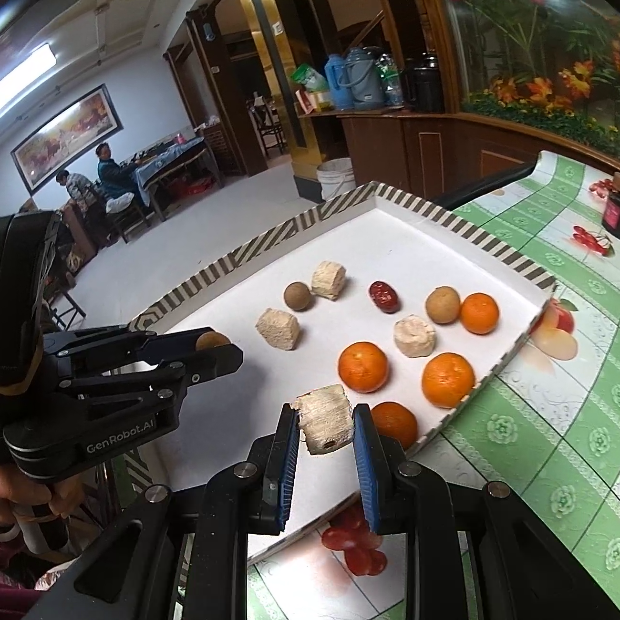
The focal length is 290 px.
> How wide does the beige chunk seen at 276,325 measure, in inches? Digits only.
1.3
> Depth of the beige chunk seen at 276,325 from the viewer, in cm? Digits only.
21.3
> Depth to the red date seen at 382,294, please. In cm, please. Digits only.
22.0
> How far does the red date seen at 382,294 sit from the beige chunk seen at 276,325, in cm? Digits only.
8.4
